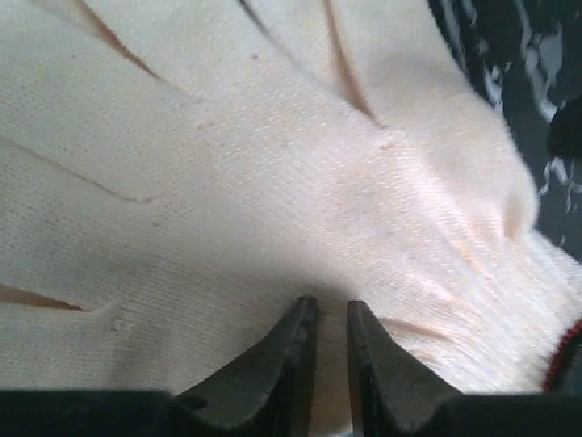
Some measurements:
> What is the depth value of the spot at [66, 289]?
Roughly 11.8 centimeters.
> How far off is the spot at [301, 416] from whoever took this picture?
Its depth is about 10.6 centimeters.
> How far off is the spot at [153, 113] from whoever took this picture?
The depth is 12.5 centimeters.
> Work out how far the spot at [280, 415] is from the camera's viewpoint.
Close to 7.6 centimeters.
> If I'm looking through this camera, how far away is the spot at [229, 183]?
I'd estimate 13.0 centimeters.
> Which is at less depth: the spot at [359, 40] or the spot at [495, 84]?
The spot at [359, 40] is closer.
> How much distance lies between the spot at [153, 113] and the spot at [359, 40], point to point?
Around 6.0 centimeters.
